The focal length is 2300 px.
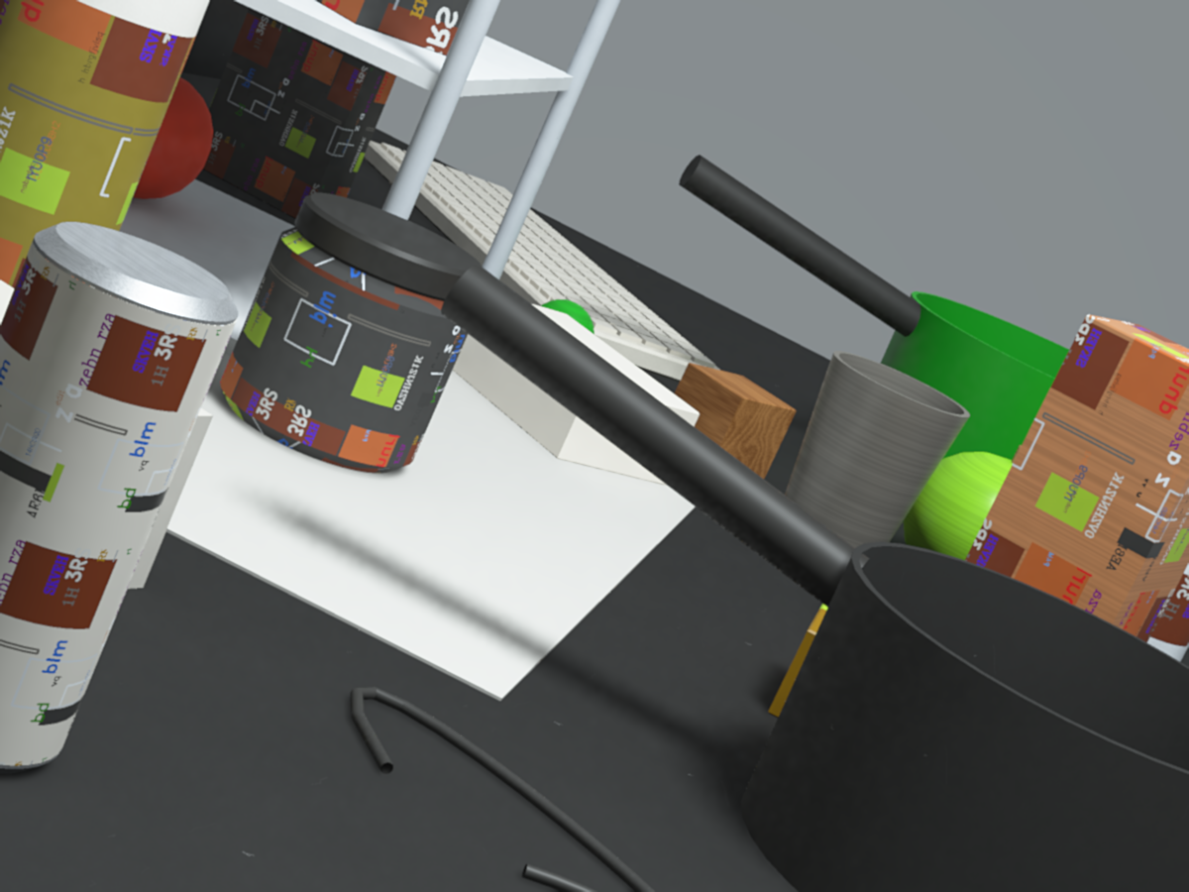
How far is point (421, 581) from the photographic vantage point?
2.849 ft

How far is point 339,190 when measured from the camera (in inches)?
57.34

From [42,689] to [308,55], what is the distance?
90.9 centimetres

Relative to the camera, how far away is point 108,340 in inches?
21.50

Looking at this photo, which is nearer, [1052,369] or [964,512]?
[964,512]

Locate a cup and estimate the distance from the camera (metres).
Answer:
(871,448), 1.124 metres

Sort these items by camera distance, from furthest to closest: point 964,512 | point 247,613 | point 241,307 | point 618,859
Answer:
point 964,512 → point 241,307 → point 247,613 → point 618,859

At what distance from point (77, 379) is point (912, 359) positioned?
0.894 m

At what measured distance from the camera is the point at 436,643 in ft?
2.657

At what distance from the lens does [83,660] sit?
581mm

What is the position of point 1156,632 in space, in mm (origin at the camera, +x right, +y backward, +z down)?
(309, -1260, 102)

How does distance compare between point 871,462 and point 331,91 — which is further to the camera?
point 331,91

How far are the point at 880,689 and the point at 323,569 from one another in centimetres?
22.0

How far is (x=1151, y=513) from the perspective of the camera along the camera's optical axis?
94.0 cm

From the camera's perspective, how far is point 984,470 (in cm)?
120.9

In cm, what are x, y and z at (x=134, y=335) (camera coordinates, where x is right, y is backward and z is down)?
(-11.0, -54.7, -2.6)

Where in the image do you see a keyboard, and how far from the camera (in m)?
[543, 264], 1.575 m

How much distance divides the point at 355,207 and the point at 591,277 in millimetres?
627

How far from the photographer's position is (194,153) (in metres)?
1.228
